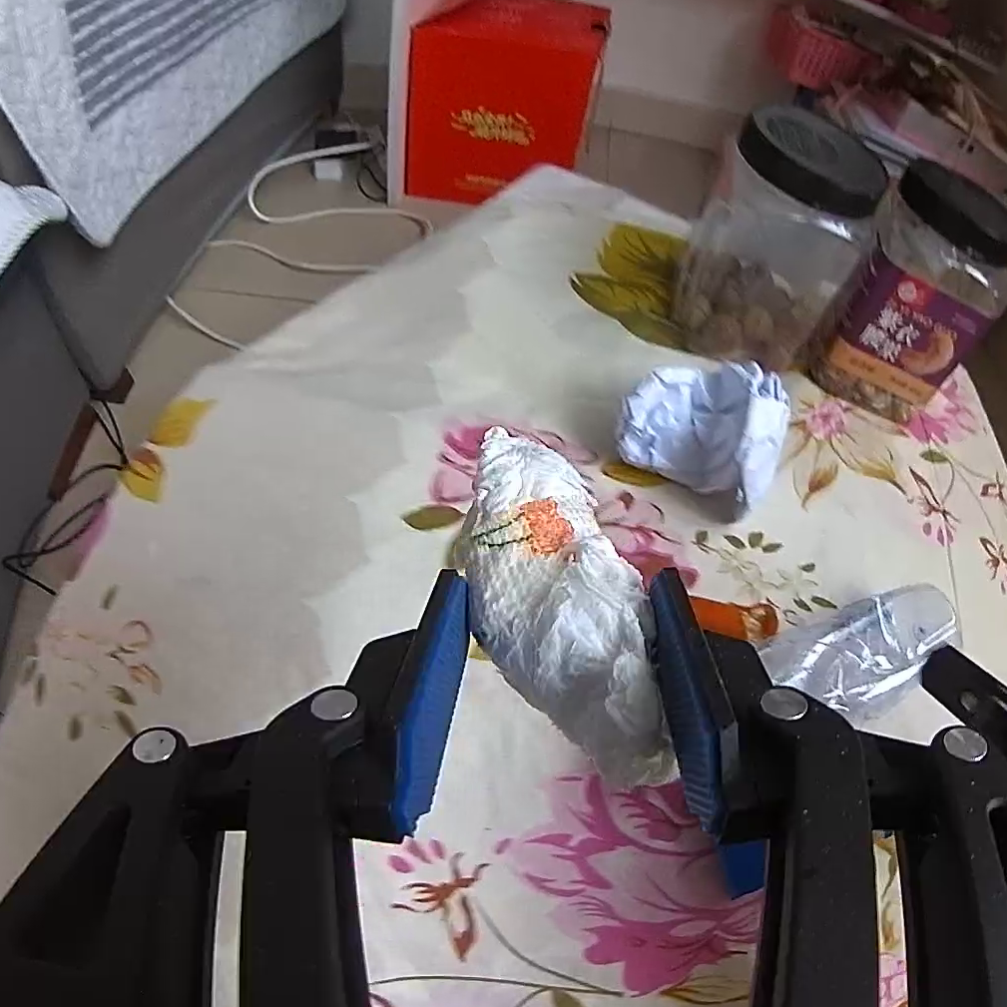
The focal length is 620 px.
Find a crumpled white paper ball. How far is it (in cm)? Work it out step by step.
Location: (708, 427)
Edges: (637, 385), (781, 457)
Apparent size = √((781 − 637)² + (457 − 385)²) = 161 px
Actual size ≈ 8.5 cm
Distance from the camera = focal length × actual size / apparent size = 620 × 8.5 / 161 = 32.7 cm
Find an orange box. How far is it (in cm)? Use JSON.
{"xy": [503, 98], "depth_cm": 75.9}
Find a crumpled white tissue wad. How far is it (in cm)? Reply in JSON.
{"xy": [563, 587], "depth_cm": 11.0}
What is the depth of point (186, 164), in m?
0.60
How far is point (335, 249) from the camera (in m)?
0.80
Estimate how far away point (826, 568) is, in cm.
32.5
